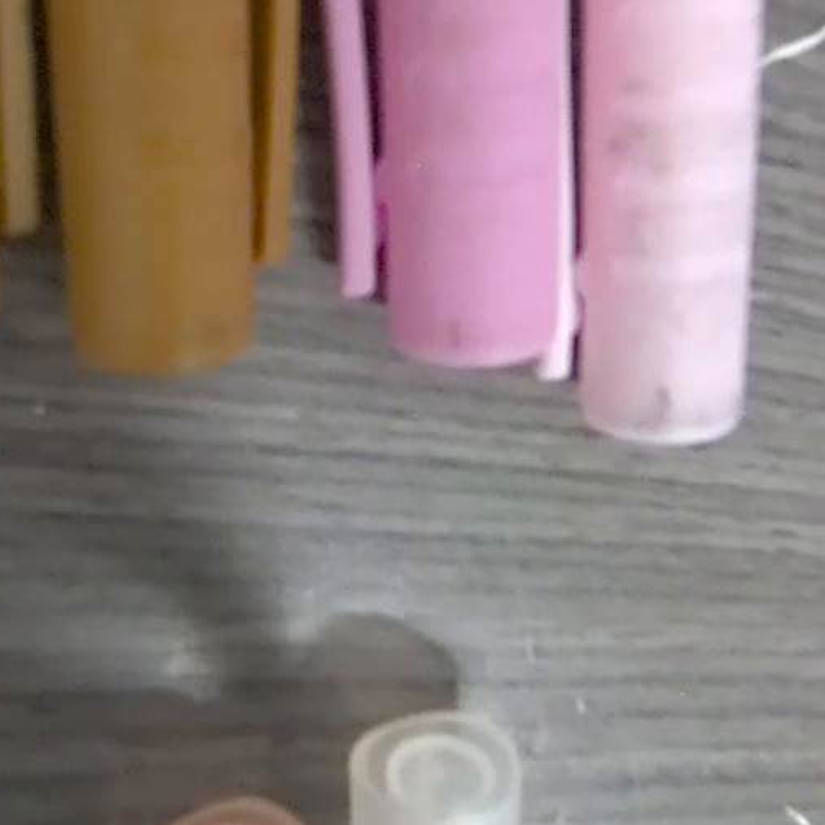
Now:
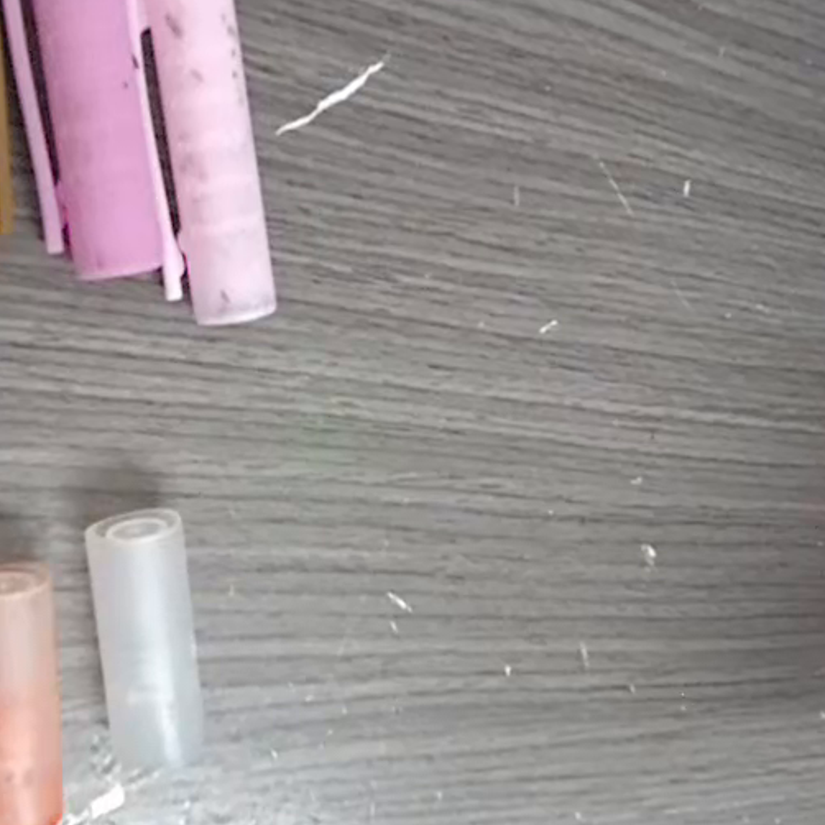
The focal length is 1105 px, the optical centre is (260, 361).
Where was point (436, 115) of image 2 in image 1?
out of view
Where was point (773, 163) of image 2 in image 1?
out of view
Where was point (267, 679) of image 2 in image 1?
out of view
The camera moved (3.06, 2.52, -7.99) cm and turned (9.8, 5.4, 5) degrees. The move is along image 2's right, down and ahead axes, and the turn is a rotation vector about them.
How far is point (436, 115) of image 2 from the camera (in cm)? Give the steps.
In image 1: out of view, so can't triangulate
Depth ~ 19.8 cm
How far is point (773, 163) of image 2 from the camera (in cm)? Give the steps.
In image 1: out of view, so can't triangulate
Depth ~ 23.6 cm
